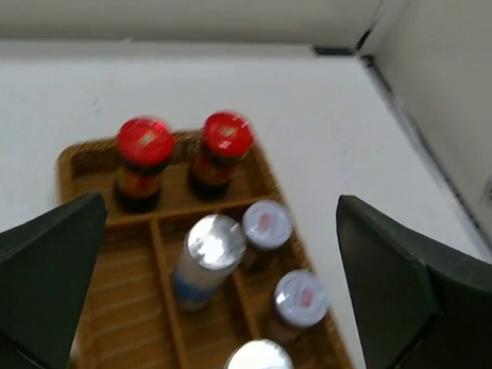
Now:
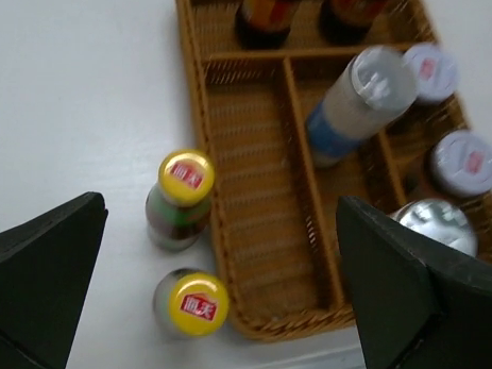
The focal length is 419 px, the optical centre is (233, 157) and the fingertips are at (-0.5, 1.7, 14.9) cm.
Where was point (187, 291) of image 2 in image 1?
out of view
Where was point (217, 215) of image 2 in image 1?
out of view
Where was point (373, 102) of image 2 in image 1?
[206, 263]
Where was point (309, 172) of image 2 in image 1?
[173, 321]
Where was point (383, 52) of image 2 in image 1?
[216, 220]
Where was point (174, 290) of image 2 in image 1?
out of view
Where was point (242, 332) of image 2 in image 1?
out of view
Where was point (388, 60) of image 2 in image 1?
[220, 225]
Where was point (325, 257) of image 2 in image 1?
out of view
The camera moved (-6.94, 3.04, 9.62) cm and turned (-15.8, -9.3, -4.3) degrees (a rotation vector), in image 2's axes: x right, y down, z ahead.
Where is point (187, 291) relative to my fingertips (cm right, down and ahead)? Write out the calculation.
In image 1: out of view, so can't triangulate
Depth by eye ≈ 22.4 cm
Right of the camera = (x - centre x) * depth / focal length = (187 - 233) * 22.4 / 419 = -2.5 cm
Down from the camera = (y - centre y) * depth / focal length = (291 - 157) * 22.4 / 419 = 7.2 cm
From the fingertips = (right, down, depth) - fingertips = (-2.5, 7.2, 22.4) - (-0.5, 1.7, 14.9) = (-2.0, 5.5, 7.5) cm
Between the fingers? no
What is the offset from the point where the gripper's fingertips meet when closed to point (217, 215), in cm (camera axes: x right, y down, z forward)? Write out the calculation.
In image 1: out of view, so can't triangulate
Depth by eye ≈ 37.2 cm
Right of the camera = (x - centre x) * depth / focal length = (217 - 233) * 37.2 / 419 = -1.4 cm
Down from the camera = (y - centre y) * depth / focal length = (215 - 157) * 37.2 / 419 = 5.1 cm
From the fingertips = (right, down, depth) - fingertips = (-1.4, 5.1, 37.2) - (-0.5, 1.7, 14.9) = (-0.9, 3.4, 22.3) cm
Between the fingers? no
